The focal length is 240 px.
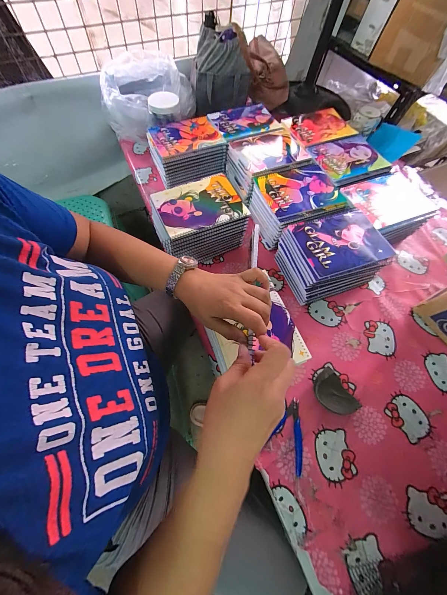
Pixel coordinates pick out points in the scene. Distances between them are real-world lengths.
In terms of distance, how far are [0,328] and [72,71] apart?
0.95 meters

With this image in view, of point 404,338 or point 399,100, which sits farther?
point 399,100

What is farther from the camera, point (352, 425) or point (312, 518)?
point (352, 425)

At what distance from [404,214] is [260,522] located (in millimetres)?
738

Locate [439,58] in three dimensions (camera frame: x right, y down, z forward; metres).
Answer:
(0.619, -0.696, 0.676)

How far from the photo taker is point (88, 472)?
0.656 ft

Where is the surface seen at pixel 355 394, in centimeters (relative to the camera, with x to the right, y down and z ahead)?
(27.3, 19.9, 53.1)

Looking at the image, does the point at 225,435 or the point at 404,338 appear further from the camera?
the point at 404,338

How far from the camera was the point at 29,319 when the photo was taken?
205 mm

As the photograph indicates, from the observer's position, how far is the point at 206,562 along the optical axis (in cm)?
21.7

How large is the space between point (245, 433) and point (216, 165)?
738 mm

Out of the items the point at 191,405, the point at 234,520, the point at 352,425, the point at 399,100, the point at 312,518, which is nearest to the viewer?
the point at 234,520

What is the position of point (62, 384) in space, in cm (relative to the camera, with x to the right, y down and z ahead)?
(-14.5, 7.6, 21.0)

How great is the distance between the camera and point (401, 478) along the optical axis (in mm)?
480

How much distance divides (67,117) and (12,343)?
935mm

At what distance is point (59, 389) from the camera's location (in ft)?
0.68

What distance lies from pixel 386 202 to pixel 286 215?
0.27 meters

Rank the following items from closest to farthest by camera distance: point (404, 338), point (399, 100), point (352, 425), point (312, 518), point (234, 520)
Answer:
1. point (234, 520)
2. point (312, 518)
3. point (352, 425)
4. point (404, 338)
5. point (399, 100)

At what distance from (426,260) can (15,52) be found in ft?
4.36

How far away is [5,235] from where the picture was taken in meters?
0.21

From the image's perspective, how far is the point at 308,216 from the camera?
579 millimetres

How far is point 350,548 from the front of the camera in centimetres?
43.1

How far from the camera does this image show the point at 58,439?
18.8 centimetres
